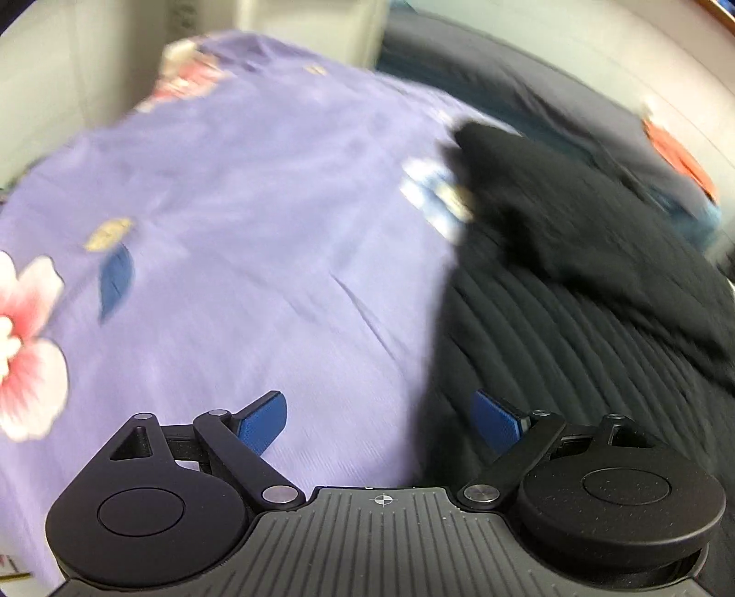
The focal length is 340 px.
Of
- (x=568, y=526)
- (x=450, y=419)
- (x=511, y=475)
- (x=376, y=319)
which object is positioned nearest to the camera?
(x=568, y=526)

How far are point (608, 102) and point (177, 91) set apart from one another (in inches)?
55.60

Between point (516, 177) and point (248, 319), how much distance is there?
24.2 centimetres

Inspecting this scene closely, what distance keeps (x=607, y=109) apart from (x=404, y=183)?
3.575 feet

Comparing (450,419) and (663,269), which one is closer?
(450,419)

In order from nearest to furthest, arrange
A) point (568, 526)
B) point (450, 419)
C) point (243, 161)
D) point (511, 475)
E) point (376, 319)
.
point (568, 526)
point (511, 475)
point (450, 419)
point (376, 319)
point (243, 161)

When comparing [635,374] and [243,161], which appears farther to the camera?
[243,161]

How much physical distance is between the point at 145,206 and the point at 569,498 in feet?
1.041

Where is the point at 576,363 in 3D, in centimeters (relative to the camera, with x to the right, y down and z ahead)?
(13.7, 3.3, 21.1)

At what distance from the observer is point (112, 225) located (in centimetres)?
21.3

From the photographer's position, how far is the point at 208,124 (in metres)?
0.308

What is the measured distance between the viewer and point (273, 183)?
0.901 ft

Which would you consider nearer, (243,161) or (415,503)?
(415,503)

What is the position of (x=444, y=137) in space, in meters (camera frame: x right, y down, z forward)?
(0.081, -0.217, 0.379)

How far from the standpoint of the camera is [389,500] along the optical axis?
62 millimetres

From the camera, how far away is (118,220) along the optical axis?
0.713 feet

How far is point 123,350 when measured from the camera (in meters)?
0.172

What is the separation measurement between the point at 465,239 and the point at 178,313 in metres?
0.214

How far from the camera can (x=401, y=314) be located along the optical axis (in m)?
0.236

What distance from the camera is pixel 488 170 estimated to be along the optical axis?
28.9 cm

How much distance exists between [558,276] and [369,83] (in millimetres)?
376

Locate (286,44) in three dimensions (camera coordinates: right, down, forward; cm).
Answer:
(-14.7, -43.3, 41.5)

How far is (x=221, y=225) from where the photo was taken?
0.784 ft
